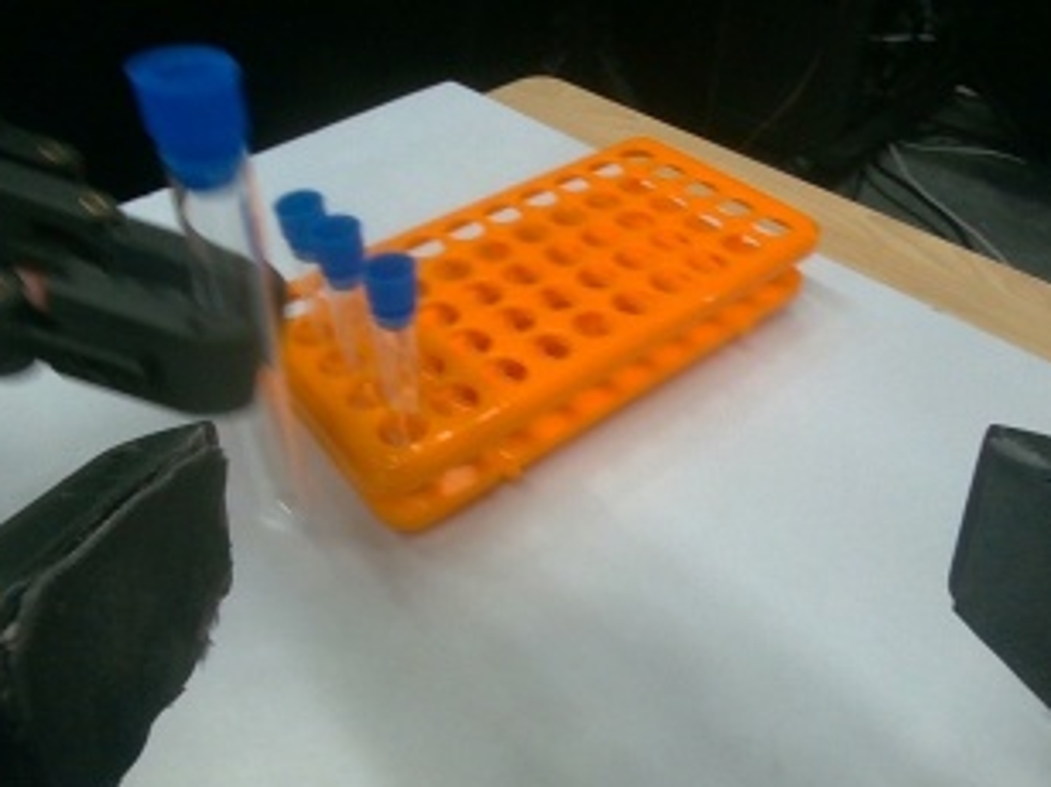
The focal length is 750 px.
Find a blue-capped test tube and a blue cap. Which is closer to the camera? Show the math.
Blue-capped test tube: pixel (388, 275), depth ~ 21.3 cm
Blue cap: pixel (183, 76), depth ~ 11.8 cm
Comparison: 11.8 < 21.3
Answer: blue cap
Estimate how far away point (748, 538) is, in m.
0.283
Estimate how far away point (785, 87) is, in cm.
141.2
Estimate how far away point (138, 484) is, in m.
0.070
